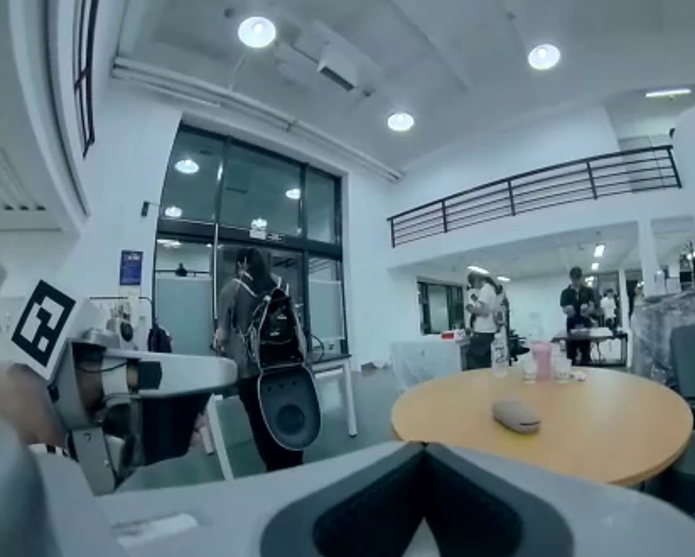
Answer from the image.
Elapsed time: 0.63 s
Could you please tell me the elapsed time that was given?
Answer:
The elapsed time given is 0.63 s.
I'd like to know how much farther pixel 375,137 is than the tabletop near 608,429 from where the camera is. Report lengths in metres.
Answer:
5.50 m
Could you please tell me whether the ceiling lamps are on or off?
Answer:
They are on.
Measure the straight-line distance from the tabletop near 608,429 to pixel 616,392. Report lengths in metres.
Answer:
0.32 m
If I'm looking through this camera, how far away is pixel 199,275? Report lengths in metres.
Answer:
4.02 m
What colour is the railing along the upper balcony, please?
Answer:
The railing along the upper balcony is black.
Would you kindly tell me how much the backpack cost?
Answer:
Sorry, the photo can't show that.
